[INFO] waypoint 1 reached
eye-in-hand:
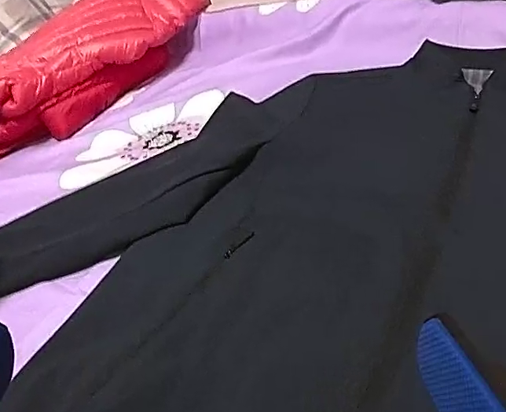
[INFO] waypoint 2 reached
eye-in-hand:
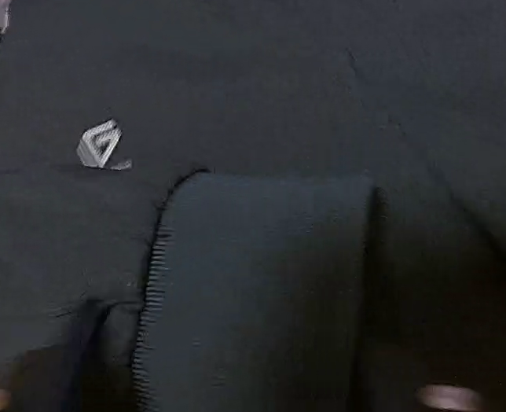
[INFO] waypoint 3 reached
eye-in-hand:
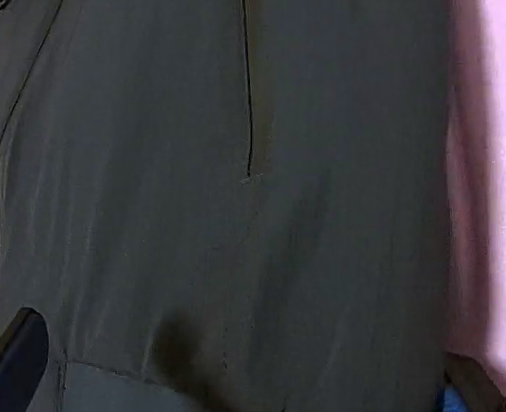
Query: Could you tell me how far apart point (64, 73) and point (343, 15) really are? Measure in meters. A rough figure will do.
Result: 0.17m
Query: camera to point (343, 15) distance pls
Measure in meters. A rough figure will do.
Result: 0.13m
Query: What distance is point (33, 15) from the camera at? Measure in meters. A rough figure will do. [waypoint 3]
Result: 0.34m
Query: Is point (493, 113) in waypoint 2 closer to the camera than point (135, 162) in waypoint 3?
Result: yes
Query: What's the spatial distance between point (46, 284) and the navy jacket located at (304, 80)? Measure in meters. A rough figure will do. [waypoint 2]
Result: 0.11m
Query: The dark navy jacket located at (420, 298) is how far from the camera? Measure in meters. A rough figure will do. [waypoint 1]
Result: 0.32m
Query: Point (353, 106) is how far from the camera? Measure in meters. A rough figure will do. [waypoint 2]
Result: 0.15m
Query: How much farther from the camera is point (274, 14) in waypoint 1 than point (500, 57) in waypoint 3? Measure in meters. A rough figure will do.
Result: 0.69m
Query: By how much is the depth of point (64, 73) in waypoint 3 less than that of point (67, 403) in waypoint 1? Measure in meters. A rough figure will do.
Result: 0.06m
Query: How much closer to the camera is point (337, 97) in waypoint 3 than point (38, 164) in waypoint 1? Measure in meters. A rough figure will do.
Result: 0.55m
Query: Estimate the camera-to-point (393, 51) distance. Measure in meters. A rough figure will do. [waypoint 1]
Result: 0.68m
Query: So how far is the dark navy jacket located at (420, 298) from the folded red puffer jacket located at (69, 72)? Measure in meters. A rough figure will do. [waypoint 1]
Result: 0.64m
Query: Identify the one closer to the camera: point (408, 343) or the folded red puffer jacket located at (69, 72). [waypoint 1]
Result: point (408, 343)
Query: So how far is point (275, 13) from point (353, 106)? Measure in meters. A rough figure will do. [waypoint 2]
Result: 0.06m
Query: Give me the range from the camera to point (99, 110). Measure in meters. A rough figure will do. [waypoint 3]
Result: 0.21m
